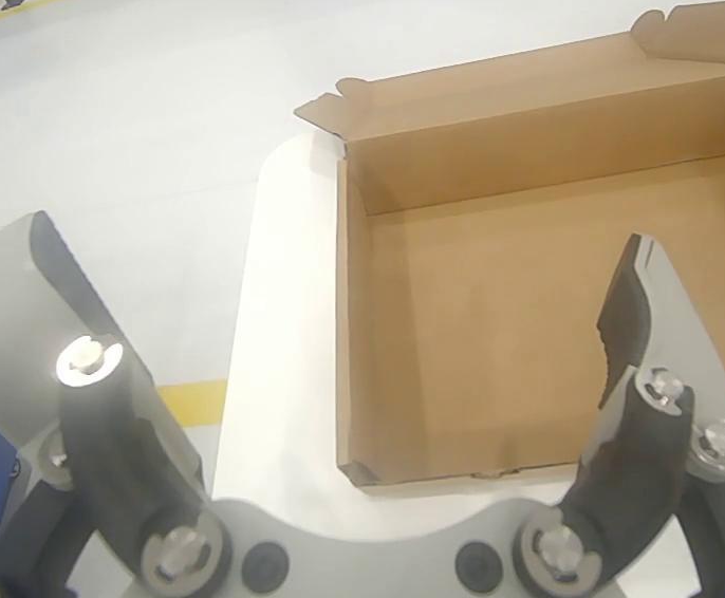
Depth estimate for the point at (49, 468), please. No need to be exact. Answer in a sentence. -> That's 85 mm.
Figure out whether the point at (605, 548) or the point at (477, 156) is nearer the camera. Tell me briefly. -> Closer: the point at (605, 548)
Check: the point at (196, 38) nearer than 1000 mm to camera? (Y/N) -> N
Distance of the point at (119, 237) from the lens? No need to be exact. Answer in a sentence. -> It's roughly 1568 mm from the lens.
Would you say the point at (559, 17) or the point at (560, 487) is farther from the camera? Answer in a sentence. -> The more distant is the point at (559, 17).
Say how far the point at (559, 17) is from the point at (477, 156). No need to be exact. Answer in a sentence. -> I'd say 1643 mm.
